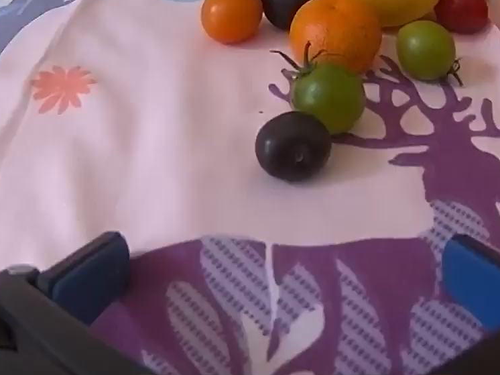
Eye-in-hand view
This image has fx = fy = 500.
1. the green fruit at (x=423, y=42) how wide
A: 1.5 cm B: 2.6 cm
B
2. How far off is the green fruit at (x=423, y=42) from whoever took this picture?
A: 10.1 cm B: 21.3 cm
B
